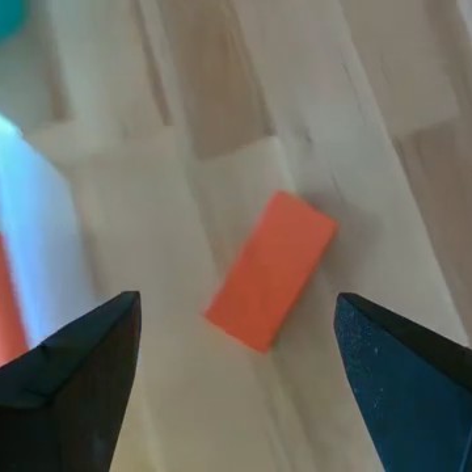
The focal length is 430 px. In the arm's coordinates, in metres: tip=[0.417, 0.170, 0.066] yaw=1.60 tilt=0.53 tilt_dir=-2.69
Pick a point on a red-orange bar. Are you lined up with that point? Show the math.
Red-orange bar: at (270, 270)
Going straight down, the gripper lands at: (270, 308)
Gap right in the picture ≈ 0.000 m
Gap up in the picture ≈ 0.015 m
Picture right, in the arm's axes = (cos(yaw), sin(yaw)) = (cos(1.60), sin(1.60)) = (-0.029, 1.000)
Picture up, in the arm's axes = (-sin(yaw), cos(yaw)) = (-1.000, -0.029)
Move = gap right × picture right + gap up × picture up = 0.000 × (-0.029, 1.000) + 0.015 × (-1.000, -0.029) = (-0.015, 0.000) m
Goal = tip + move = (0.417, 0.170) + (-0.015, 0.000) = (0.402, 0.170) m
Length of the move = √((-0.015)² + 0.000²) = 0.015 m
Lined up (within 0.02 m)? 0.015 < 0.02, so yes
